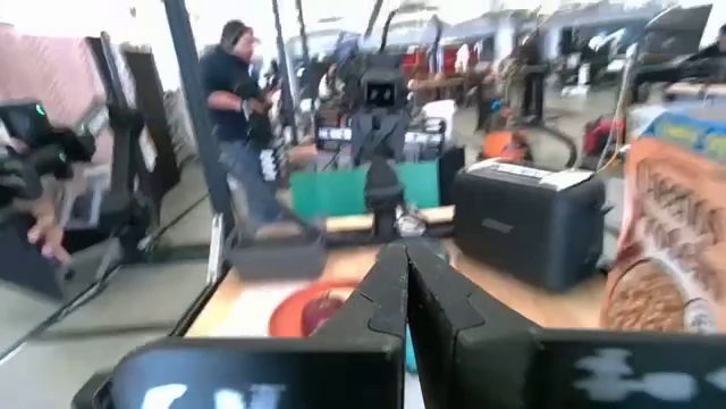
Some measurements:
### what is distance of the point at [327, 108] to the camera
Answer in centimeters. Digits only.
53.4

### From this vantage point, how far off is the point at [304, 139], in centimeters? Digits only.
230.6

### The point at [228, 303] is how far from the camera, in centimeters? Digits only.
67.8

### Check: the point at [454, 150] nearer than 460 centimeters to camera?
Yep.

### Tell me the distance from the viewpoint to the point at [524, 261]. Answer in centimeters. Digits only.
61.5

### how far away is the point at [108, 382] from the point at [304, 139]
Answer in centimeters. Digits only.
196.7

